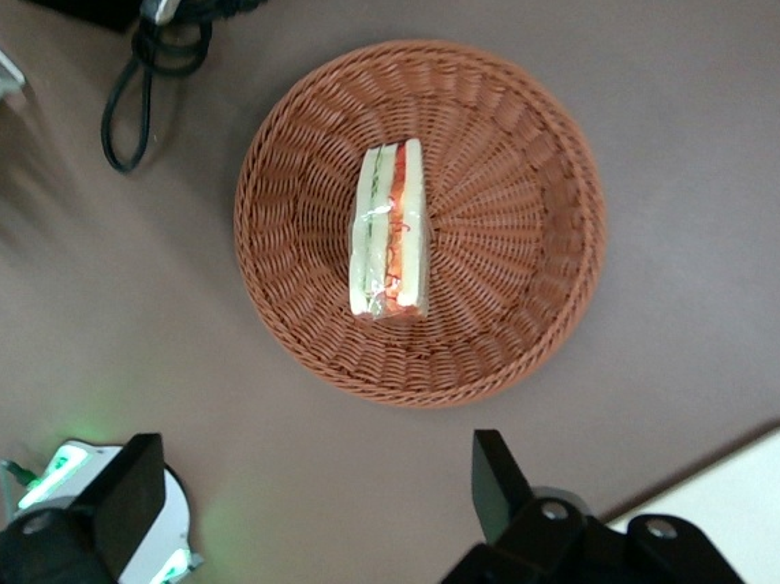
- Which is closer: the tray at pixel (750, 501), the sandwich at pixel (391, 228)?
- The sandwich.
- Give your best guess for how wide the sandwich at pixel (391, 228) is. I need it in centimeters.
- Approx. 5.6 cm.
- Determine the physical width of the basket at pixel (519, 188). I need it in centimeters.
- Approx. 28.9 cm.
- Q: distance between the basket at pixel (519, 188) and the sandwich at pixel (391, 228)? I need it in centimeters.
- Approx. 12.4 cm.
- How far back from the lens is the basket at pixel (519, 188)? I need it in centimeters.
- Approx. 43.6 cm.
